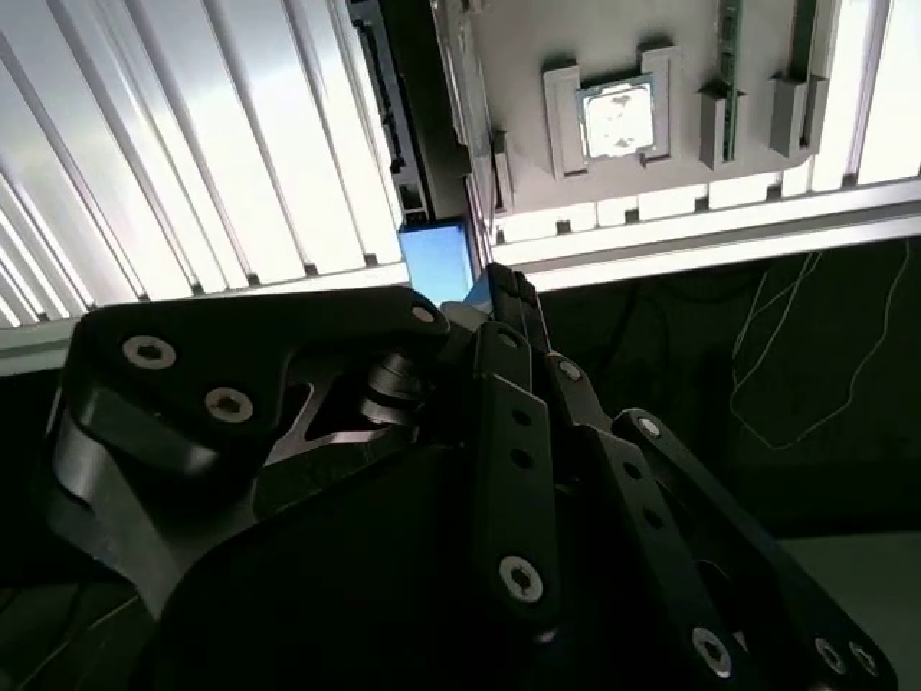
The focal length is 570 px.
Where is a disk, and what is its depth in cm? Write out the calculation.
Position in the image: (433, 264)
Opposite edges: (407, 266), (469, 257)
Apparent size = √((469 - 407)² + (266 - 257)²) = 63 px
Actual size ≈ 2.0 cm
Depth = focal length · actual size / apparent size = 570 · 2.0 / 63 = 18.1 cm
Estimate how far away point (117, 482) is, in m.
0.071
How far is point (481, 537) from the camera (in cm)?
6.7
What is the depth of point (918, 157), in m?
0.306
